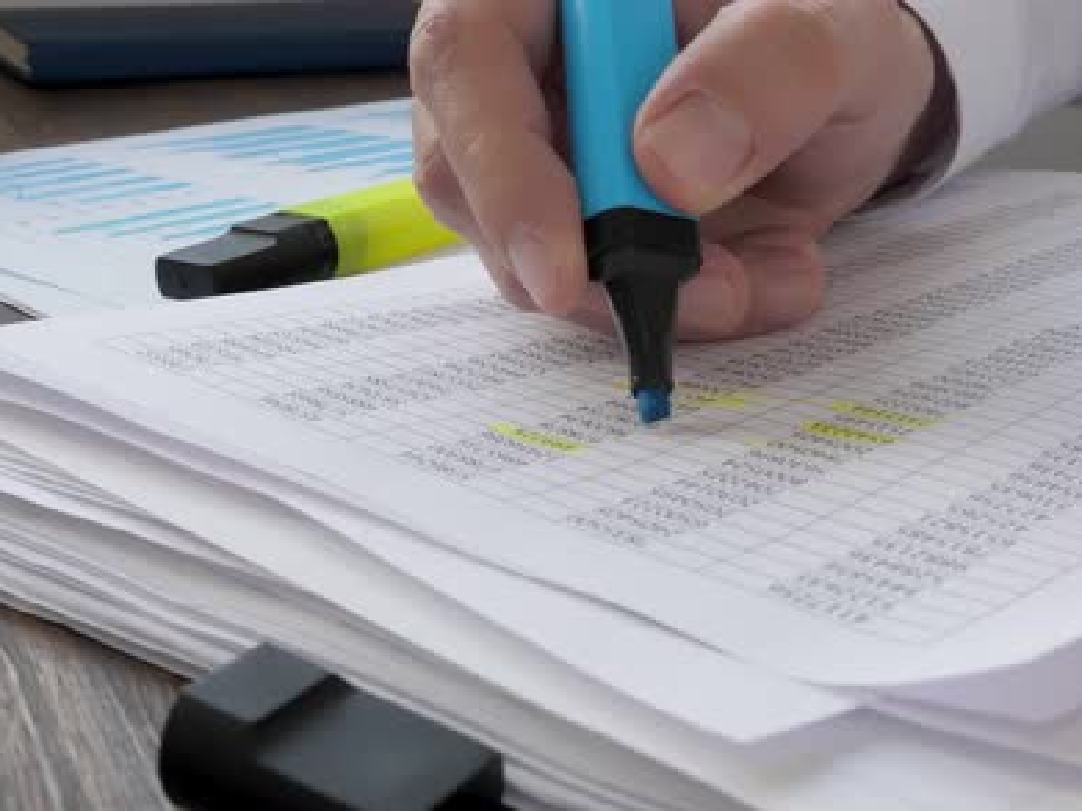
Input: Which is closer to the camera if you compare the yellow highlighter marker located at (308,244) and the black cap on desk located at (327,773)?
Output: black cap on desk
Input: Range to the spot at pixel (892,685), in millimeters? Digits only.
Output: 244
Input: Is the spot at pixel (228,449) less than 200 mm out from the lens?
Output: no
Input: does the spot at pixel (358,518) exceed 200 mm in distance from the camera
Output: yes
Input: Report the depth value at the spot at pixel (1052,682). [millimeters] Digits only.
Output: 245
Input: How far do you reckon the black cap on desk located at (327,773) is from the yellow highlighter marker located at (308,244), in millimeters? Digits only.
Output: 190
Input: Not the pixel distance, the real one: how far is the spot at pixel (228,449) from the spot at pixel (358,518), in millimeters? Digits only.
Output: 26
